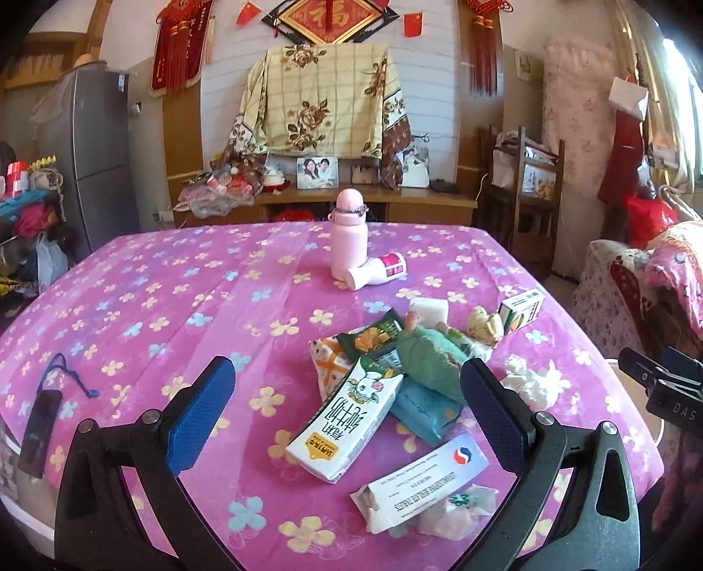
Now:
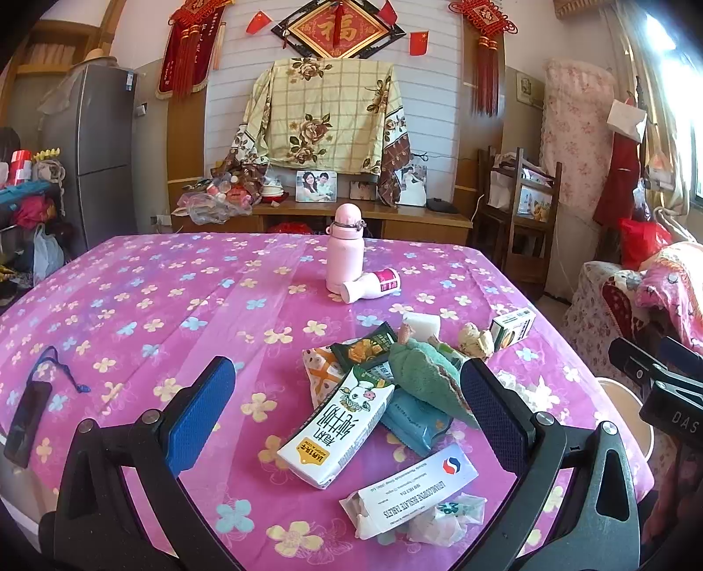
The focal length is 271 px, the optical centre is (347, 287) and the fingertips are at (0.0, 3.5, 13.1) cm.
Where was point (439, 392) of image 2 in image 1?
[449, 380]
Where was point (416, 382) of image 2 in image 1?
[425, 371]
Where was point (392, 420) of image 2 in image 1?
[402, 409]
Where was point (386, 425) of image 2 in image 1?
[396, 415]
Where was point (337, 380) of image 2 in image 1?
[344, 371]
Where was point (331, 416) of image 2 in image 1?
[339, 409]
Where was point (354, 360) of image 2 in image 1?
[361, 350]
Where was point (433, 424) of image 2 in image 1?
[443, 413]
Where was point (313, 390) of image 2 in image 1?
[321, 382]
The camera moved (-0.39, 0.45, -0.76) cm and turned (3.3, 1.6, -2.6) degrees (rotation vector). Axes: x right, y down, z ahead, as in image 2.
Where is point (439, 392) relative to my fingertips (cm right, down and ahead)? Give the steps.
Same point in image 1: (449, 380)
Lens distortion: small
Corrected for the turn = (449, 380) rotated by (-3.3, -1.6, 2.6) degrees = (438, 401)
Disparity in y = 401 - 392 = 9 px, too small to triangulate
Depth by eye ~ 23.9 cm
Right of the camera ~ 8.9 cm
Down from the camera ~ 10.2 cm
Offset = (right, down, depth) - fingertips = (8.9, 10.2, 23.9) - (0.0, 3.5, 13.1) = (8.9, 6.7, 10.8) cm
Between the fingers? no
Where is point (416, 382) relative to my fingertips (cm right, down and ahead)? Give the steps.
Same point in image 1: (425, 371)
Lens distortion: small
Corrected for the turn = (425, 371) rotated by (-3.3, -1.6, 2.6) degrees = (414, 391)
Disparity in y = 391 - 382 = 9 px, too small to triangulate
Depth by eye ~ 24.9 cm
Right of the camera ~ 6.7 cm
Down from the camera ~ 9.4 cm
Offset = (right, down, depth) - fingertips = (6.7, 9.4, 24.9) - (0.0, 3.5, 13.1) = (6.7, 5.9, 11.8) cm
Between the fingers? no
